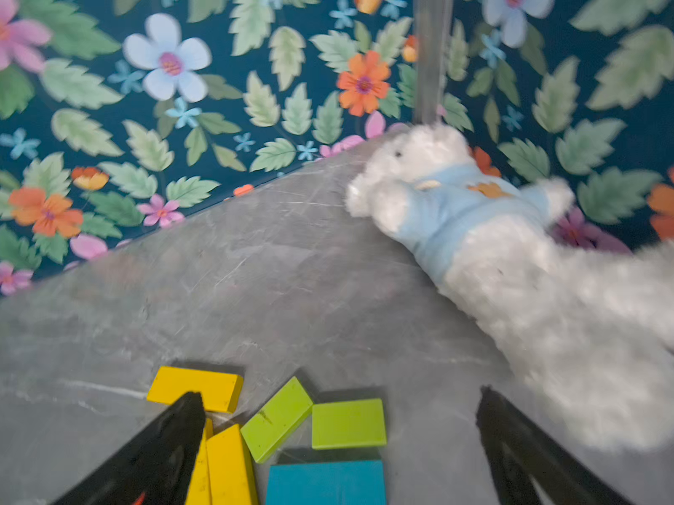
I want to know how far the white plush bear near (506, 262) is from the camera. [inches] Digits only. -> 7.6
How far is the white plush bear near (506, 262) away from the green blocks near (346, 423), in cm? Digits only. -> 17.0
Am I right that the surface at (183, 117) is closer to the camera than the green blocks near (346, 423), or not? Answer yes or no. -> no
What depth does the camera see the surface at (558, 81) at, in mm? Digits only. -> 290
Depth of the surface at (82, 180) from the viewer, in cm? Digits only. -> 35.8
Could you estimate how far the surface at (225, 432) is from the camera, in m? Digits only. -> 0.247
